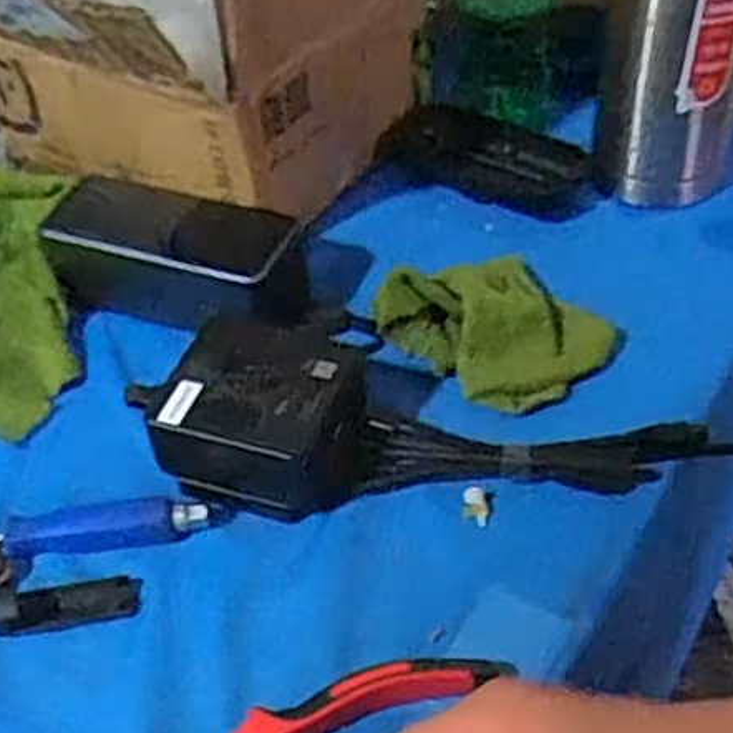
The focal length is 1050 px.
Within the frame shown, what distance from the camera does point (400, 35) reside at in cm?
63.6

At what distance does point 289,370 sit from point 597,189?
239 mm

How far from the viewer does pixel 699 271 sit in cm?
62.7

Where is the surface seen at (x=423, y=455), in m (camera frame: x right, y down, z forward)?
(0.026, 0.042, 0.476)

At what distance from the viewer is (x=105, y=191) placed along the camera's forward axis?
0.568 m

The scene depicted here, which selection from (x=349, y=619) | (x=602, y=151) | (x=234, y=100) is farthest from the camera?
(x=602, y=151)

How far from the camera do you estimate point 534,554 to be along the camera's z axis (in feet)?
1.484

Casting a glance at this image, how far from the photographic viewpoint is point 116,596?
450 millimetres

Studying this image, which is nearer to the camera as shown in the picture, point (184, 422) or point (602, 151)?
point (184, 422)

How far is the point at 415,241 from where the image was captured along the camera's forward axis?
61.9 cm

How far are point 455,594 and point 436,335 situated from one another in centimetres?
14.9

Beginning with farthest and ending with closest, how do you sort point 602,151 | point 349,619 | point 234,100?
1. point 602,151
2. point 234,100
3. point 349,619

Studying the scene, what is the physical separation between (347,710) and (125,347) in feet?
0.825

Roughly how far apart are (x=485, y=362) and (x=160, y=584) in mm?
189

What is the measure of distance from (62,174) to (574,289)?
29.8 cm

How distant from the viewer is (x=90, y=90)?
0.582m

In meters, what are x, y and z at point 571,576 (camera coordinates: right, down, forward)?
(0.089, 0.091, 0.441)

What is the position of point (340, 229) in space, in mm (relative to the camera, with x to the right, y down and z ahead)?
(-13, -72, 606)

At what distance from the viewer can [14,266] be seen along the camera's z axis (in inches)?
23.35

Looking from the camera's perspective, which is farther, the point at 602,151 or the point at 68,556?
the point at 602,151

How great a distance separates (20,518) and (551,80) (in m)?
0.407

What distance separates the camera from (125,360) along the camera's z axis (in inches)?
21.95

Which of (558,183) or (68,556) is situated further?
(558,183)
